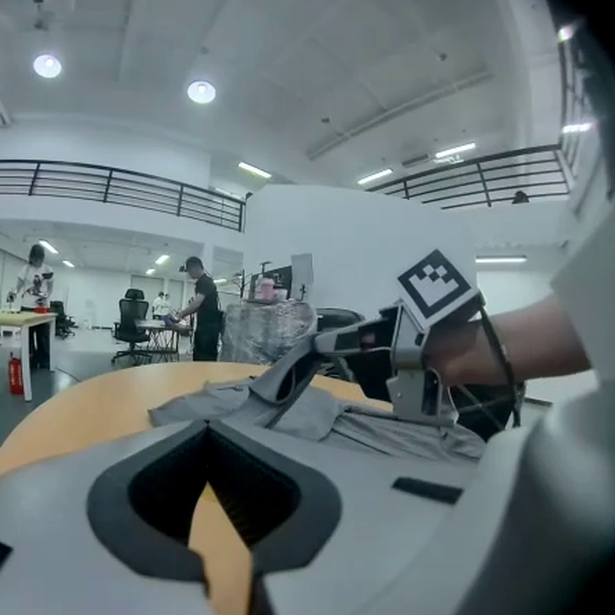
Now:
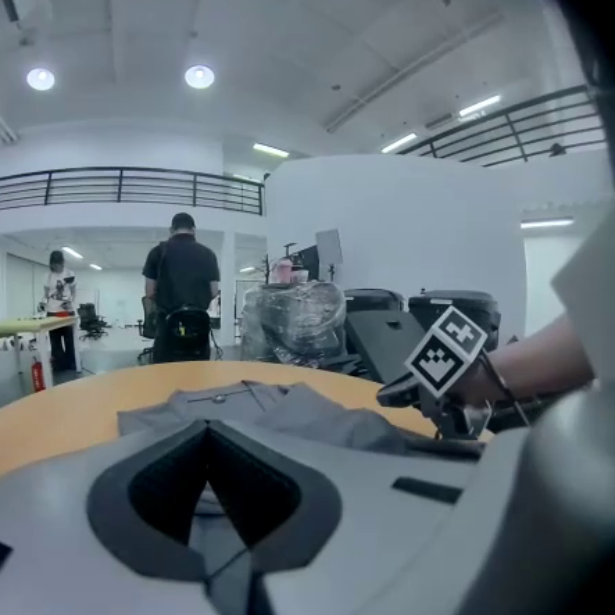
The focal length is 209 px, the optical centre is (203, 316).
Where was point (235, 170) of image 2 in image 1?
[219, 185]
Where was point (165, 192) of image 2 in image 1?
[151, 198]
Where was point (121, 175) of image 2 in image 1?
[110, 176]
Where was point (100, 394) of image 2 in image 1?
[139, 386]
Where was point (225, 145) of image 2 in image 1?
[213, 160]
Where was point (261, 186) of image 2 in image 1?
[243, 204]
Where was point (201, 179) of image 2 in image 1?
[187, 191]
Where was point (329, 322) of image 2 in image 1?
[303, 336]
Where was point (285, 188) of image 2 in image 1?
[267, 210]
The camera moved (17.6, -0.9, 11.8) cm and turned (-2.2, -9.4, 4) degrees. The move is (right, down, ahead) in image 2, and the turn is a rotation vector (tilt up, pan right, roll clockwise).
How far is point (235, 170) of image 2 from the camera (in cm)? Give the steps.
Same point in image 1: (219, 185)
Lens distortion: too large to triangulate
Depth ≈ 569.7 cm
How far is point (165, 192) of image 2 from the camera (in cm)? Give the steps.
Same point in image 1: (151, 198)
Lens distortion: too large to triangulate
Depth ≈ 387.2 cm
